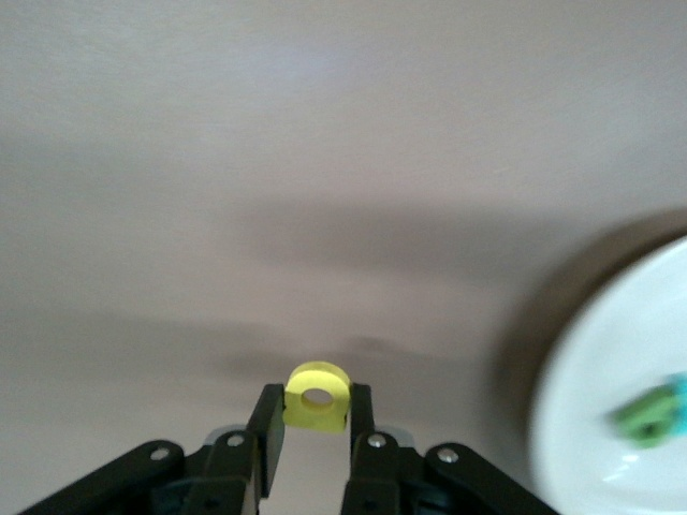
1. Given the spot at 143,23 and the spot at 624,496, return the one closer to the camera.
the spot at 143,23
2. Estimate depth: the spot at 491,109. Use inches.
7.1 inches
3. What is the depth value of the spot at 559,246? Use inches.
7.7 inches
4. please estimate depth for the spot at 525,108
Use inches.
7.2 inches
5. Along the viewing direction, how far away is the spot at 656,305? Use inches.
7.8 inches
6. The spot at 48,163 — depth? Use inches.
7.2 inches
